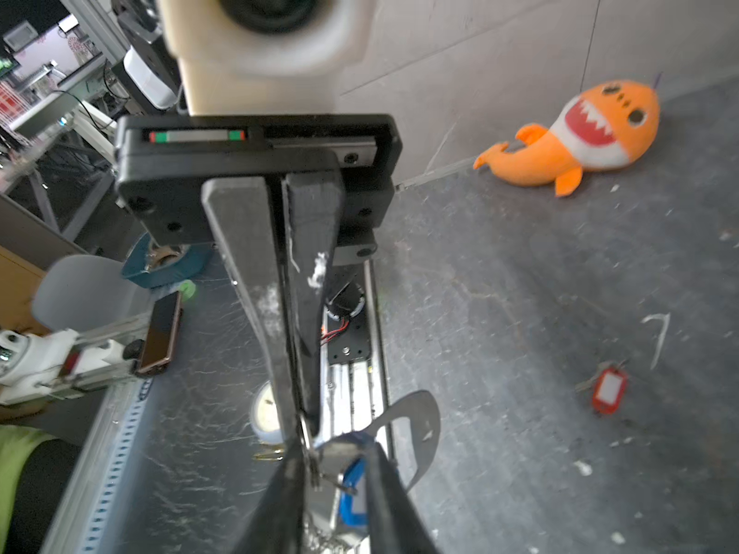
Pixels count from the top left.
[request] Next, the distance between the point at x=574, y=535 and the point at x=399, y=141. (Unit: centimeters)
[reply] Just about 38.2 centimeters.
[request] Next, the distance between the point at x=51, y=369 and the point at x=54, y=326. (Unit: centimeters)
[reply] Just about 19.7 centimeters.
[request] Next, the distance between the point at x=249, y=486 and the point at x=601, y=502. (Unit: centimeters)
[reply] Just about 40.3 centimeters.
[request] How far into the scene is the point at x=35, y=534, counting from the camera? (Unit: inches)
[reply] 19.7 inches or so.
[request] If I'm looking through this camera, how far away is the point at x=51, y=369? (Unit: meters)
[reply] Its depth is about 0.624 meters.
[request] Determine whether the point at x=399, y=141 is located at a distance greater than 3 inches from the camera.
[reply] Yes
